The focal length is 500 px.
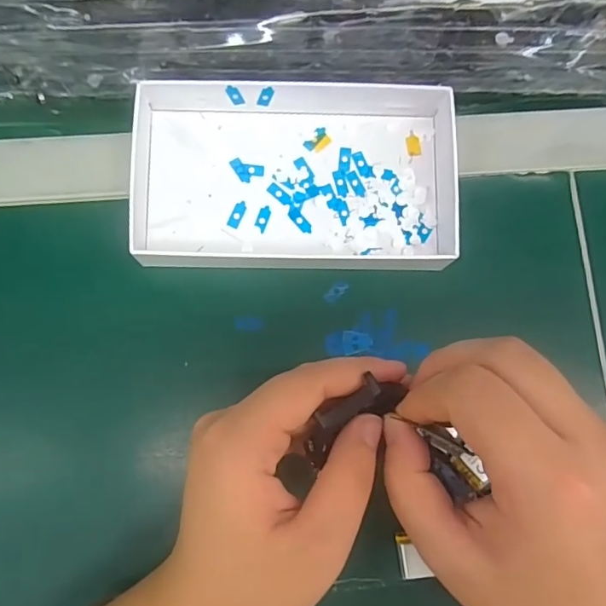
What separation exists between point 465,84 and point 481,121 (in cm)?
2.4

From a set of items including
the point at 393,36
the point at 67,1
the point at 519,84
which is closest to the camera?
the point at 67,1

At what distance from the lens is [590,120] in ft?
1.08

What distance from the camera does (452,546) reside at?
0.557ft

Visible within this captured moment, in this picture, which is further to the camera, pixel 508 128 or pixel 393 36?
pixel 508 128

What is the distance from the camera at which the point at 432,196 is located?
0.992ft

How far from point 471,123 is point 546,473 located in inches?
9.12

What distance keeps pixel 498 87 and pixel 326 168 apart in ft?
0.38

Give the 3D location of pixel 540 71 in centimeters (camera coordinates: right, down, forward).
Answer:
(13.7, -13.4, 30.8)

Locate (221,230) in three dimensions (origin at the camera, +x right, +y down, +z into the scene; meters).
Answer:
(-0.048, -0.042, 0.292)

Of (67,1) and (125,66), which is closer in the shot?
(67,1)

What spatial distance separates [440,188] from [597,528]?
205mm

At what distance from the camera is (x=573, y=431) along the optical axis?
0.516 ft

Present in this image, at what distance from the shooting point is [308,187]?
11.77 inches

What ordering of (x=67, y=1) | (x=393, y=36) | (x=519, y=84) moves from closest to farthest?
(x=67, y=1)
(x=393, y=36)
(x=519, y=84)

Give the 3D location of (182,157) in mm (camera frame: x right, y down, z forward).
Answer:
(-71, -85, 299)

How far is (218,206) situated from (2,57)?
14.2 cm

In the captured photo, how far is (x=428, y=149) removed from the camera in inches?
12.14

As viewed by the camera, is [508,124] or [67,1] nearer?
[67,1]

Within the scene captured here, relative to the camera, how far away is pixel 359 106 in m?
0.31

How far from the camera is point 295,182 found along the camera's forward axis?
299 mm

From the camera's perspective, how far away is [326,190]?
301 millimetres

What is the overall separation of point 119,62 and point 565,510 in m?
0.30
